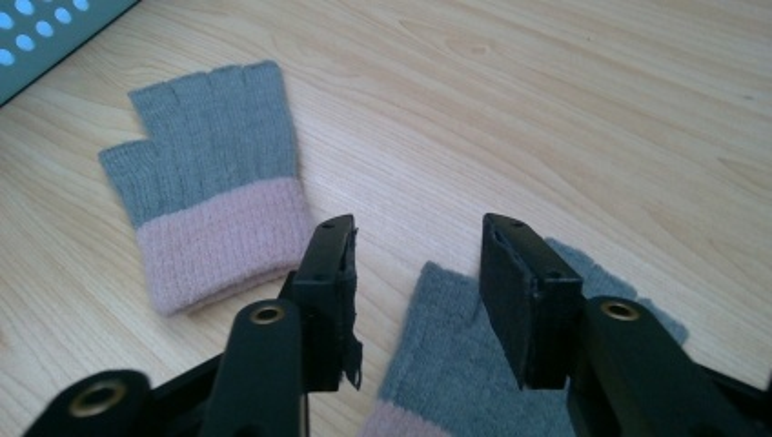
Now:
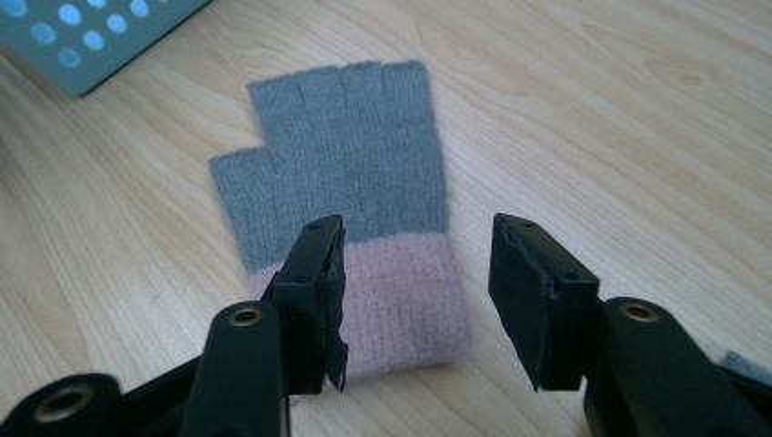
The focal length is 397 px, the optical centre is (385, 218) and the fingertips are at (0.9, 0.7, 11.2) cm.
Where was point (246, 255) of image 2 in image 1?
[133, 216]
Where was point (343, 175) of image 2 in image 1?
[211, 149]
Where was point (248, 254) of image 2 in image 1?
[134, 214]
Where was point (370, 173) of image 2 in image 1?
[233, 145]
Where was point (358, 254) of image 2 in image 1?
[223, 200]
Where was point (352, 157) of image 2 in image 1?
[218, 135]
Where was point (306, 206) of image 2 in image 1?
[183, 176]
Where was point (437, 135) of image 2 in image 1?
[288, 112]
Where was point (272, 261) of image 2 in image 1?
[154, 216]
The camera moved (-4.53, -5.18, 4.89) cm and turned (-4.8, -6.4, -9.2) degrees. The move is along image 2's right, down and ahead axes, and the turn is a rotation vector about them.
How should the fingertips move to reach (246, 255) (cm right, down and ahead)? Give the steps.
Match in image 1: (133, 216)
Lens distortion: small
Corrected for the turn = (133, 216) rotated by (4.8, 6.4, 9.2) degrees = (195, 149)
Disparity in y = 149 - 255 = -106 px
Pixels from centre = 149 - 218 = -69 px
Depth = (focal length × move down - pixels from centre × move ahead) / disparity = (397 × (-5.18) - (-69) × 4.89) / (-106) = (-2056.46 - (-337.41)) / (-106) = -1719.05 / (-106) = 16.2 cm
Right of the camera = (x - centre x) × depth / focal length = (246 - 385) × 16.2 / 397 = -5.7 cm
Down from the camera = (y - centre y) × depth / focal length = (255 - 218) × 16.2 / 397 = 1.5 cm
From the fingertips = (right, down, depth) - fingertips = (-5.7, 1.5, 16.2) - (0.9, 0.7, 11.2) = (-6.6, 0.8, 5.0) cm
If I closed now, would that point be between the fingertips? no
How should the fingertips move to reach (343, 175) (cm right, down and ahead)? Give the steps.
Match in image 1: (211, 149)
Lens distortion: small
Corrected for the turn = (211, 149) rotated by (4.8, 6.4, 9.2) degrees = (274, 95)
Disparity in y = 95 - 175 = -80 px
Pixels from centre = 95 - 218 = -123 px
Depth = (focal length × move down - pixels from centre × move ahead) / disparity = (397 × (-5.18) - (-123) × 4.89) / (-80) = (-2056.46 - (-601.47)) / (-80) = -1454.99 / (-80) = 18.2 cm
Right of the camera = (x - centre x) × depth / focal length = (343 - 385) × 18.2 / 397 = -1.9 cm
Down from the camera = (y - centre y) × depth / focal length = (175 - 218) × 18.2 / 397 = -2.0 cm
From the fingertips = (right, down, depth) - fingertips = (-1.9, -2.0, 18.2) - (0.9, 0.7, 11.2) = (-2.8, -2.7, 7.0) cm
If I closed now, would that point be between the fingertips? no
